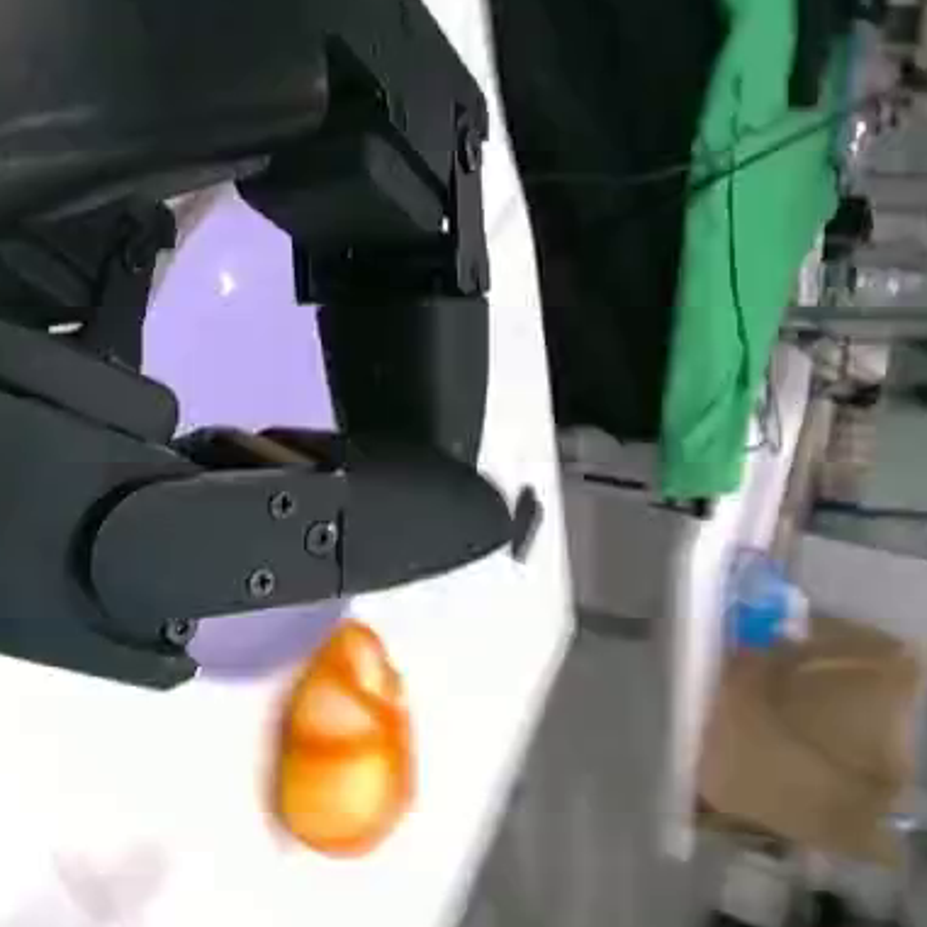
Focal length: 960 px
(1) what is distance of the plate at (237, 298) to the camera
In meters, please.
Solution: 0.369 meters from the camera.
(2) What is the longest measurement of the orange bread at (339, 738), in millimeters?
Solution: Somewhere around 103 millimeters.
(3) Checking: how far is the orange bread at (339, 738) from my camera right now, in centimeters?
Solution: About 42.7 centimeters.
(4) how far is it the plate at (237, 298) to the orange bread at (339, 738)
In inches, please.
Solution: roughly 8.0 inches
